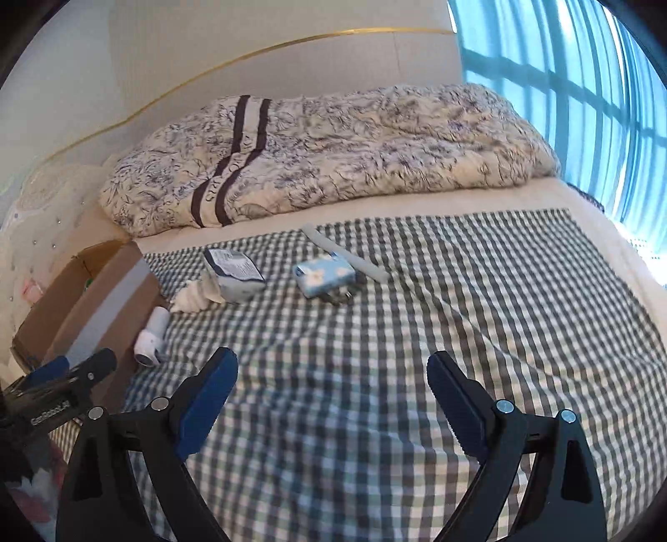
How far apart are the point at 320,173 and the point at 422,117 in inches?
14.71

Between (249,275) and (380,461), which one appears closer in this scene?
(380,461)

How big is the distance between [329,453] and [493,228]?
0.419 m

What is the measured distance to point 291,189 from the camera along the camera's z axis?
0.559 meters

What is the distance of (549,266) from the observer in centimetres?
28.8

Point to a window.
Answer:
(563,84)

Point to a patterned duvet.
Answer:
(334, 150)

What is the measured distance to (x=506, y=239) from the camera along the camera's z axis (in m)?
0.356

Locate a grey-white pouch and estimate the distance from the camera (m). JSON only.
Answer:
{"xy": [236, 271], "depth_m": 0.364}

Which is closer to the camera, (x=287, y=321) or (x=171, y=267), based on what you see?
(x=287, y=321)

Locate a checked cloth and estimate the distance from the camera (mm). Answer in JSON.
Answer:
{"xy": [375, 375], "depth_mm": 243}

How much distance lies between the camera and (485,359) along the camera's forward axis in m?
0.218

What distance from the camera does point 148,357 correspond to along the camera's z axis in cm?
28.2

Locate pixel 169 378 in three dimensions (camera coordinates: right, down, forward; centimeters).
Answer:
(-22.0, 13.2, 27.5)

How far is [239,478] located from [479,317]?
0.990ft

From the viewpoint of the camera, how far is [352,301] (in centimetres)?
33.2

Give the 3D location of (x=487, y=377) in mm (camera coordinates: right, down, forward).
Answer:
(153, 97, 207)

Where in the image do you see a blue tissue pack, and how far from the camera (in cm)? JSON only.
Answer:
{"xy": [321, 275], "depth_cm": 33.5}

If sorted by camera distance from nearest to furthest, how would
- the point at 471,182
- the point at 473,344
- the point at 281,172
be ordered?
the point at 473,344 → the point at 471,182 → the point at 281,172

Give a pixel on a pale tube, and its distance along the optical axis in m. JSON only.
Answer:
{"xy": [346, 252], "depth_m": 0.394}

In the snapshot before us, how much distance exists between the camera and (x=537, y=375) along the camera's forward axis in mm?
184

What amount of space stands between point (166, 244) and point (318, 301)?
0.559 metres

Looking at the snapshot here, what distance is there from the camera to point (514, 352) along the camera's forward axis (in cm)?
21.7
